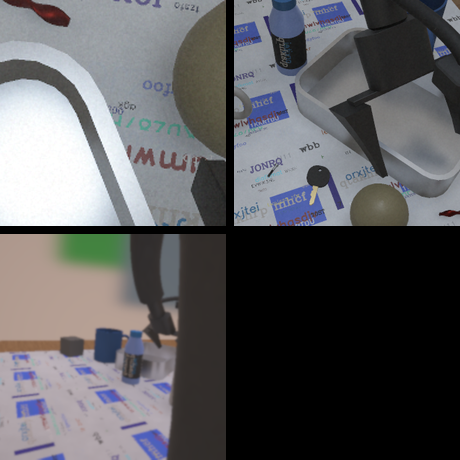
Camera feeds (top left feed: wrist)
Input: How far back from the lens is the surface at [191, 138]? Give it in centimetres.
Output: About 18.8 centimetres.
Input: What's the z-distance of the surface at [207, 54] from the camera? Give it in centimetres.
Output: Maybe 14.1 centimetres.
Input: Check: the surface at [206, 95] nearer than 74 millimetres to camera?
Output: Nope
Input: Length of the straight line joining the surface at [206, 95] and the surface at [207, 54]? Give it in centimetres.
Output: About 1.3 centimetres apart.
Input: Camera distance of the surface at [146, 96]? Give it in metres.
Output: It's about 0.186 metres away.
